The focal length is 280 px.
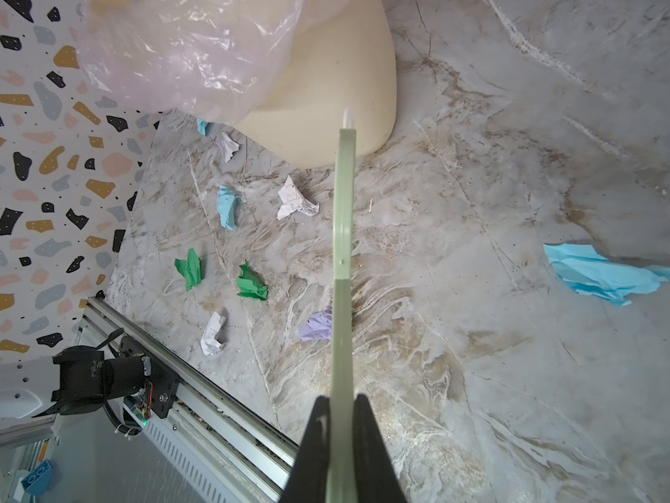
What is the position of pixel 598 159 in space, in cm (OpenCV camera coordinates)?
(25.5, -8.3, 26.6)

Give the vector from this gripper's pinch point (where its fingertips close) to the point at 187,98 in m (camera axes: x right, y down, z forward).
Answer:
(-0.114, -0.159, 0.123)

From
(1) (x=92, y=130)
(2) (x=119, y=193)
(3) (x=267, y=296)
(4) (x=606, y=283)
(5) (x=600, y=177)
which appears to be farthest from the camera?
(2) (x=119, y=193)

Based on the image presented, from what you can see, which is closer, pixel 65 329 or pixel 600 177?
pixel 600 177

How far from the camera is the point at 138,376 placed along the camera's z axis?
0.515 m

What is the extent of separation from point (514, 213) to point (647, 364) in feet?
0.514

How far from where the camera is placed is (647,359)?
227 mm

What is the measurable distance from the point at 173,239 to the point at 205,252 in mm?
111

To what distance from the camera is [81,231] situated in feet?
2.234

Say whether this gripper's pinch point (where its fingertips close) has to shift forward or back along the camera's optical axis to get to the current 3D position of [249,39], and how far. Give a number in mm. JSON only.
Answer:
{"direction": "forward", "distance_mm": 77}

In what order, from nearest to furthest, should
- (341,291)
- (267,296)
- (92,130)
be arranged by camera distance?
1. (341,291)
2. (267,296)
3. (92,130)

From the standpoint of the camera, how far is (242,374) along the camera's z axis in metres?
0.435

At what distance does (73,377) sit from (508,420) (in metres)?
0.588

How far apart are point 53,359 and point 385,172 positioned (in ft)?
1.792

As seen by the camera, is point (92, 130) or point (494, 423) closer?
point (494, 423)

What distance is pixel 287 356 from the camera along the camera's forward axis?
0.400 metres

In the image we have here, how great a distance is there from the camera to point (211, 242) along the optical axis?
0.524 metres

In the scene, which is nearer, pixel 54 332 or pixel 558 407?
pixel 558 407

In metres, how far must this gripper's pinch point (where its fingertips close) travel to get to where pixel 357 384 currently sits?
0.269

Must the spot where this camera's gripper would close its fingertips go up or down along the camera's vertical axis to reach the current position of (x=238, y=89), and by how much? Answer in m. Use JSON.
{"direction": "up", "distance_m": 0.155}

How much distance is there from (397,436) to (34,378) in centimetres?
49.5

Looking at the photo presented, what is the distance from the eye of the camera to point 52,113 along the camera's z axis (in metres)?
0.603

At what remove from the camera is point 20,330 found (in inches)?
24.93

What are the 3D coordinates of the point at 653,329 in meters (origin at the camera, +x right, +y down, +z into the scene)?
(0.265, 0.061, 0.229)

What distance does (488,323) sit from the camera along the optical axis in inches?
11.29

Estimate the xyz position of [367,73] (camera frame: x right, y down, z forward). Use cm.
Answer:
(3.2, -16.7, 28.0)

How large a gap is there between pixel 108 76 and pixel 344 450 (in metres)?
0.292
